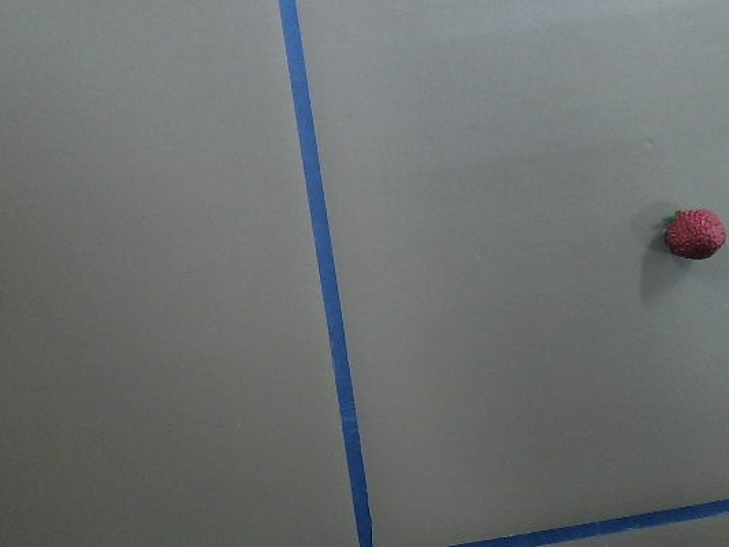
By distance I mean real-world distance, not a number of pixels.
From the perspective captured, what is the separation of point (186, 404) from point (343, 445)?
0.099 meters

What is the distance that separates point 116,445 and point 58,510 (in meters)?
0.055

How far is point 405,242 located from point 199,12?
18.0 centimetres

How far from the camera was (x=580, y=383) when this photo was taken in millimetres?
401

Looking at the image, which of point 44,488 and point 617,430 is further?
point 617,430

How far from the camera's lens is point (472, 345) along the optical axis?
1.293 ft

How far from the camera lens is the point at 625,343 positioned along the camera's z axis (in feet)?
1.322

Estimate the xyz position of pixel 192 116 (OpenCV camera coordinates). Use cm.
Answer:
(-10.1, -9.2, 37.2)

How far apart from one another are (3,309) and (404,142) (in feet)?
0.844

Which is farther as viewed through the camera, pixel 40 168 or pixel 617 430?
pixel 617 430

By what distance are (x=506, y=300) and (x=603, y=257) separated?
65 mm

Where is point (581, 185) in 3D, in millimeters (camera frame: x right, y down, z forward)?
(132, -53, 395)

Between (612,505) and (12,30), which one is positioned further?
(612,505)

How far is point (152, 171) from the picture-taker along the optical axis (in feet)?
1.218

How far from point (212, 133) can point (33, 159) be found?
0.344ft

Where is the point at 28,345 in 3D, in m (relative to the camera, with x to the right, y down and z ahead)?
(-0.200, 0.043, 0.369)

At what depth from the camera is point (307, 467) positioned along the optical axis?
388 millimetres

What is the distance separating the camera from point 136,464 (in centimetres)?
37.8

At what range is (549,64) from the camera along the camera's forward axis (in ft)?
1.279

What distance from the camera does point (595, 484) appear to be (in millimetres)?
406

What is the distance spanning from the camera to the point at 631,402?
1.328 feet
